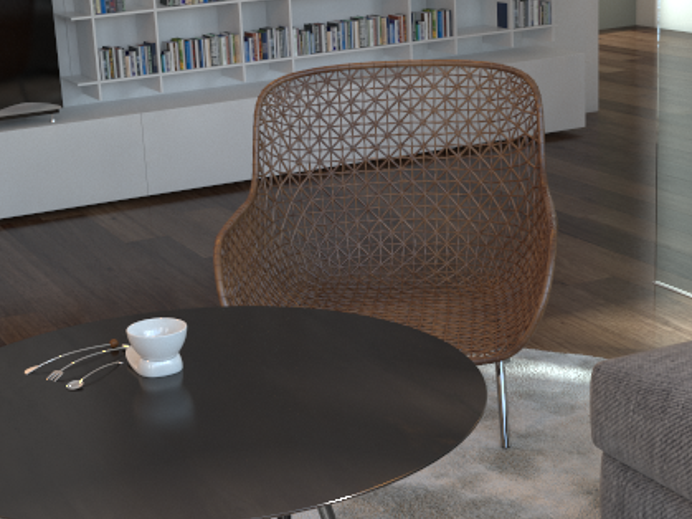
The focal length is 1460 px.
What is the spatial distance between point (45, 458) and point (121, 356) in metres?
0.40

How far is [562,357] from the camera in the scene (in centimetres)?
352

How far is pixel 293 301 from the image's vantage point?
11.1ft

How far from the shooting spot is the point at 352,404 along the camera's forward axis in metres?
2.04

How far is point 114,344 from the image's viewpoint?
2.31 metres

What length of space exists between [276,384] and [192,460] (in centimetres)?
28

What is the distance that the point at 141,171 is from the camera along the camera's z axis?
17.4 feet

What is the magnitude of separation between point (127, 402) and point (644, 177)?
3.55 metres

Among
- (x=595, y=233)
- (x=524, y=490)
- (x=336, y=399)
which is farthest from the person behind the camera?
(x=595, y=233)

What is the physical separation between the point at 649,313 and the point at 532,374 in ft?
1.89

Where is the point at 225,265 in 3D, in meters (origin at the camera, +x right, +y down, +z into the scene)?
(-0.26, 0.01, 3.07)

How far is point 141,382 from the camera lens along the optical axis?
7.08 feet

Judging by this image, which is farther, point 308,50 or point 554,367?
point 308,50

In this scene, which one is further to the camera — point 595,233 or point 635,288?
point 595,233

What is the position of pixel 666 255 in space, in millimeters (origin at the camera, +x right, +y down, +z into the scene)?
(868, -10, 4024)

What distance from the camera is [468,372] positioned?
213 centimetres

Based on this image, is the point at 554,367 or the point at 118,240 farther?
the point at 118,240

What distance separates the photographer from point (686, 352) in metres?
2.33

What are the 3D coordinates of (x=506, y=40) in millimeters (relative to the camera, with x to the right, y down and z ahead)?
(657, -900, 6079)

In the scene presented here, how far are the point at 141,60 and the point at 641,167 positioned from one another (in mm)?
1890

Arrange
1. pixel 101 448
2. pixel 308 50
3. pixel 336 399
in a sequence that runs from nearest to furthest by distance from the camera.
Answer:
pixel 101 448 < pixel 336 399 < pixel 308 50

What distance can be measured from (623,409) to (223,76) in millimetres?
3709

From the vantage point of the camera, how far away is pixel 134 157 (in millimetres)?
5290
